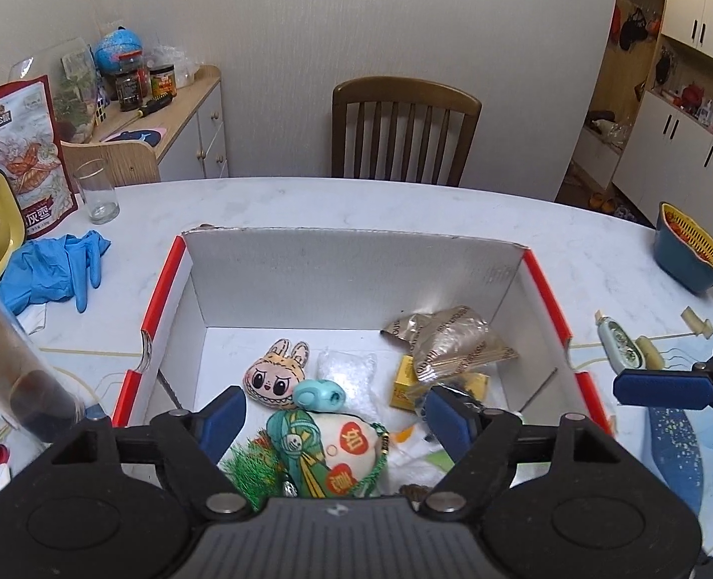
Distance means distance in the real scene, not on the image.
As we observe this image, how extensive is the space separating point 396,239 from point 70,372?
0.320 meters

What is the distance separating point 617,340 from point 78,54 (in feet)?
3.666

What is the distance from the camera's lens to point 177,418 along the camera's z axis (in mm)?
96

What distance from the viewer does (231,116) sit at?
1.023m

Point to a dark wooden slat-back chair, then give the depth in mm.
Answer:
[405,129], 1096 mm

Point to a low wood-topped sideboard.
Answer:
(190, 119)

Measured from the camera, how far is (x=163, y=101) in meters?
0.688

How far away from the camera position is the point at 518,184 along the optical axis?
1.325 metres

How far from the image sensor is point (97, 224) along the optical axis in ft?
1.401

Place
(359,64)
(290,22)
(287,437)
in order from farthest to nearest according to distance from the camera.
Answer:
(359,64) > (290,22) > (287,437)

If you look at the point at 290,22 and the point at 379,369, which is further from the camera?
the point at 290,22

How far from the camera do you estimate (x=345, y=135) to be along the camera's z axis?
1.059 m

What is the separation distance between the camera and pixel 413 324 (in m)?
0.319

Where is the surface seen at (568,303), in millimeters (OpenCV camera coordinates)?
(260, 14, 408)

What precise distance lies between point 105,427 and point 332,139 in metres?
1.057

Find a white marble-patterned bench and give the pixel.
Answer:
(340, 204)

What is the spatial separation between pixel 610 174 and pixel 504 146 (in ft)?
5.680

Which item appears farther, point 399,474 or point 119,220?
point 119,220

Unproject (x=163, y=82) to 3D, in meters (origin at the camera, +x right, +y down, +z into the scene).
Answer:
(-0.453, -0.503, 0.713)

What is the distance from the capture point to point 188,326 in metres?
0.275
